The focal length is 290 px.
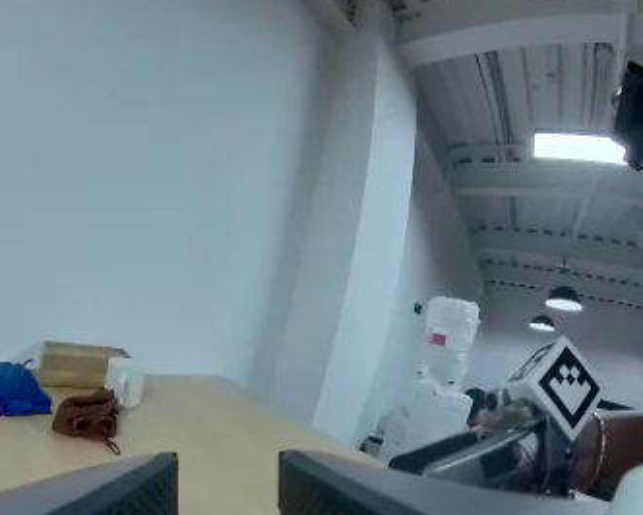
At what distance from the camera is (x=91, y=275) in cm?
61.6

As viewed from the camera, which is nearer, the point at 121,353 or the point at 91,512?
the point at 91,512

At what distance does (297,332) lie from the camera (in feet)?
4.23

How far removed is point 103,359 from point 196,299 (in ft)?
1.31

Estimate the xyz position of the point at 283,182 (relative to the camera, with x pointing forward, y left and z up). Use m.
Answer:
(1.240, 0.148, 0.315)

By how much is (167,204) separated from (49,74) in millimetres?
507

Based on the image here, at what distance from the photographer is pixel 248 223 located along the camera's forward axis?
108.7 cm

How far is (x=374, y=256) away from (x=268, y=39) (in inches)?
42.08

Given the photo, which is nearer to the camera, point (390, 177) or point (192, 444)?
point (192, 444)

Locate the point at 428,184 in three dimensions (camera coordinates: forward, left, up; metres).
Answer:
(2.846, -1.005, 0.671)

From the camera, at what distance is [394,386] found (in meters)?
2.53

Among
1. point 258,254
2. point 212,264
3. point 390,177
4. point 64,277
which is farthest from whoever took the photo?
point 390,177

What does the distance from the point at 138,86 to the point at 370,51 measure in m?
1.29

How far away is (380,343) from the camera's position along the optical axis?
158.7 centimetres

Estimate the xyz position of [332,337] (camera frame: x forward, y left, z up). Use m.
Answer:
(1.232, -0.054, -0.333)

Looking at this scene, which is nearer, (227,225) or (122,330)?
(122,330)

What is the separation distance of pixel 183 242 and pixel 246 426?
58.5 centimetres

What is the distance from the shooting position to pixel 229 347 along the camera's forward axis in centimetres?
102.7

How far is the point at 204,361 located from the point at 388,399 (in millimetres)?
2038

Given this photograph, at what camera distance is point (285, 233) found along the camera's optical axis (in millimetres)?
1267

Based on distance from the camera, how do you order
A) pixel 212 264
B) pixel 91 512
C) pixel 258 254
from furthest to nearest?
pixel 258 254, pixel 212 264, pixel 91 512

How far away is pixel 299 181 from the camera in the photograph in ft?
4.36

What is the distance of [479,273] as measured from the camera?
4708mm
